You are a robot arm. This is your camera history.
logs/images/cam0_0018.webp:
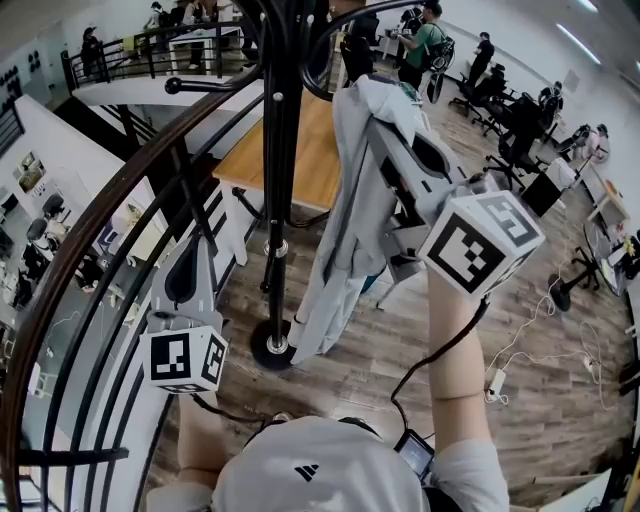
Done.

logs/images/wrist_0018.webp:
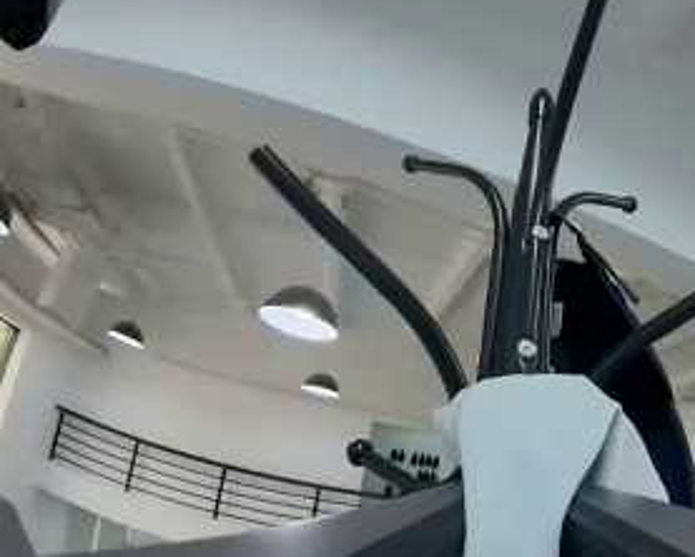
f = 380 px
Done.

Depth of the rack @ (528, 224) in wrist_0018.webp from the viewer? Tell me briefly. That's 24.9 cm.
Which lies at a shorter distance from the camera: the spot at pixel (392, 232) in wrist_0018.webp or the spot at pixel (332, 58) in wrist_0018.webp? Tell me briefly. The spot at pixel (332, 58) in wrist_0018.webp, I think.
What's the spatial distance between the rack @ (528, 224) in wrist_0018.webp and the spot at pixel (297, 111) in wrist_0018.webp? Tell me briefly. Somewhere around 91.6 cm.
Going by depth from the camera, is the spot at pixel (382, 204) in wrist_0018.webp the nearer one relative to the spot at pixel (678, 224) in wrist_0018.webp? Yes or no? No.
